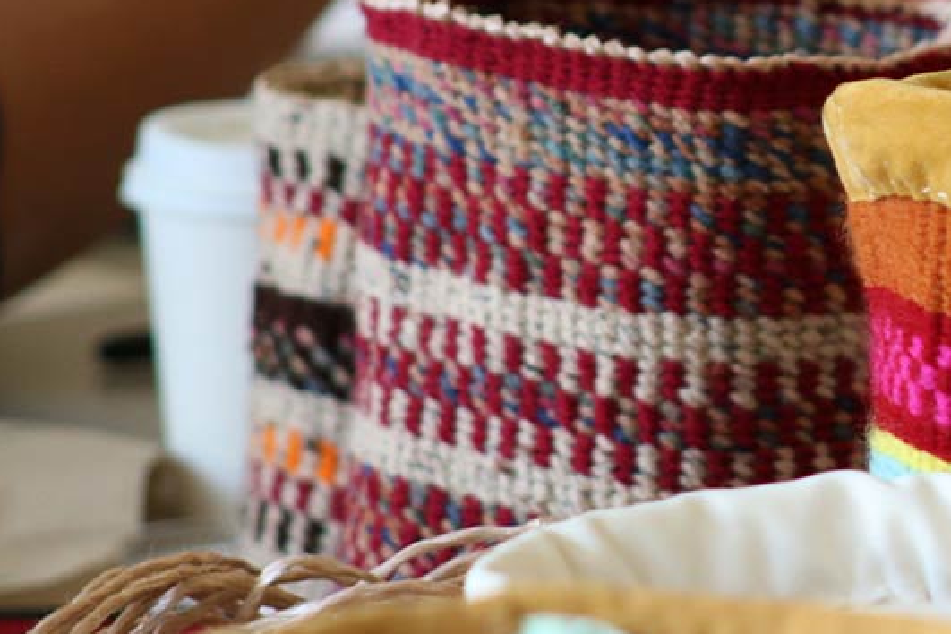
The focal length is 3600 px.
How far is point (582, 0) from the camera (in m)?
0.821
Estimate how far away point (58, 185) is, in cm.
110.1
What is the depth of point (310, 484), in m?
0.859
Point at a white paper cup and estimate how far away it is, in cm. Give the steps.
Pixel: (201, 287)
Endpoints: (192, 104), (212, 520)
Size in pixels = √((212 - 192)² + (520 - 104)²) = 416 px
Physical size ≈ 10.8 cm
Distance = focal length × physical size / size in pixels = 3600 × 10.8 / 416 = 93.5 cm
